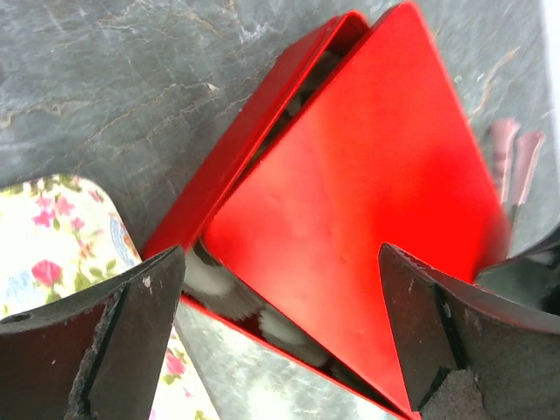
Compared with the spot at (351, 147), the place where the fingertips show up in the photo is lower.
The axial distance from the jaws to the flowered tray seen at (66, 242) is 2.4 cm.
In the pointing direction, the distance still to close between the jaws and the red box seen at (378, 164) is 7.6 cm.
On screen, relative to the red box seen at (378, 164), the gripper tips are lower.
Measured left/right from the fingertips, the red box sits 5.9 cm to the right.
